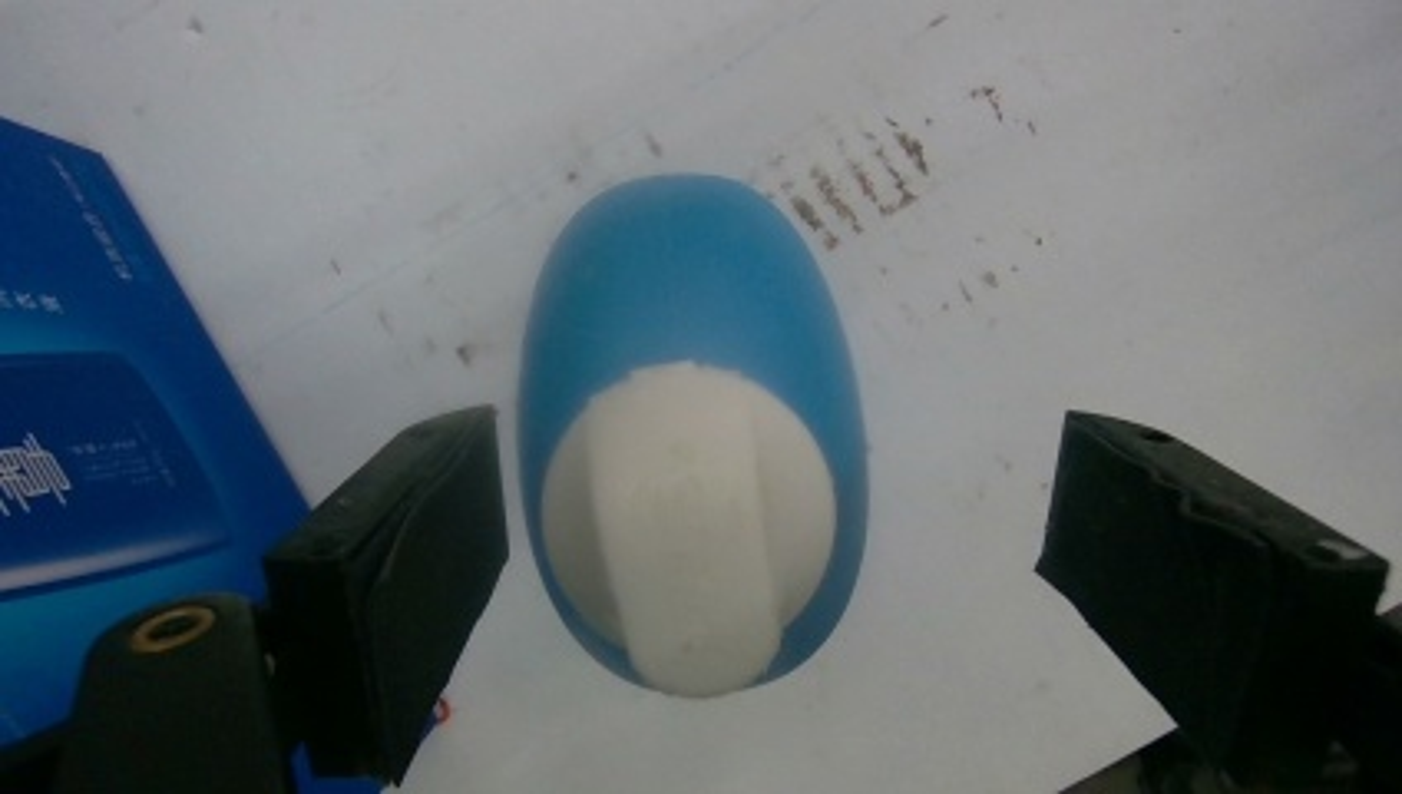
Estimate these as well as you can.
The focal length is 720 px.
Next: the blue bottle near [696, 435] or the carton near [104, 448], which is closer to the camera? The blue bottle.
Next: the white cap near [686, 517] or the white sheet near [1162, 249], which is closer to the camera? The white cap.
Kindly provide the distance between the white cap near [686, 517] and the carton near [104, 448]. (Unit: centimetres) 20.3 centimetres.
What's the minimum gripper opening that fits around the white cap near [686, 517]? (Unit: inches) 1.3 inches.
